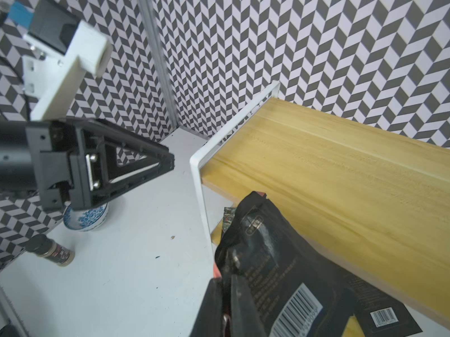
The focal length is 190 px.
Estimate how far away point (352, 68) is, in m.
0.376
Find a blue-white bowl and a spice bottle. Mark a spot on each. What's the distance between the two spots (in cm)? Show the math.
Blue-white bowl: pixel (80, 220), depth ≈ 52.9 cm
Spice bottle: pixel (41, 245), depth ≈ 42.1 cm
Difference across the image ≈ 2.9 cm
Depth difference = 52.9 - 42.1 = 10.8 cm
Total distance = √(difference across the image² + depth difference²) = √(2.9² + 10.8²) = 11.2 cm
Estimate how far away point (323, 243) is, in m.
0.159
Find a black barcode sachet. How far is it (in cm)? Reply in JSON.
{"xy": [303, 307], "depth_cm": 9.6}
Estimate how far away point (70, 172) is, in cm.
14.9
